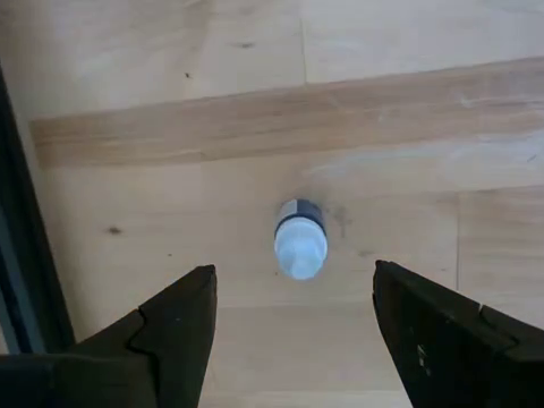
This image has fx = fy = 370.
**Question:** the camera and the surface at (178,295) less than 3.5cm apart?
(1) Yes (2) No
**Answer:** (2) No

